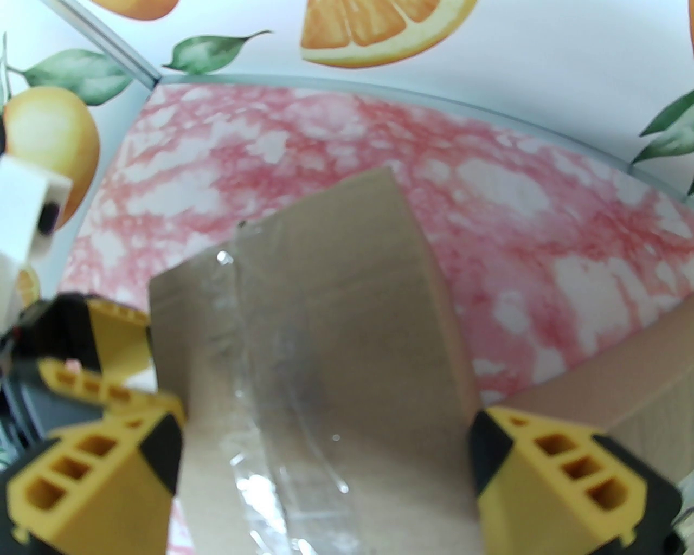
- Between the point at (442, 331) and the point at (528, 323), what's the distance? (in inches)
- 7.1 inches
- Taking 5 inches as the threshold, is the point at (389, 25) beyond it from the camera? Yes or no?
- yes
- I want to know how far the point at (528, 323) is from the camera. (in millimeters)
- 237 millimeters
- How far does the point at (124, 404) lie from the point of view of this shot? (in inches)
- 4.3 inches
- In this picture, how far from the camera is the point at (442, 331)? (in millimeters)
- 104 millimeters
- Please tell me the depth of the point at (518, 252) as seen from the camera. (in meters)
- 0.254 meters
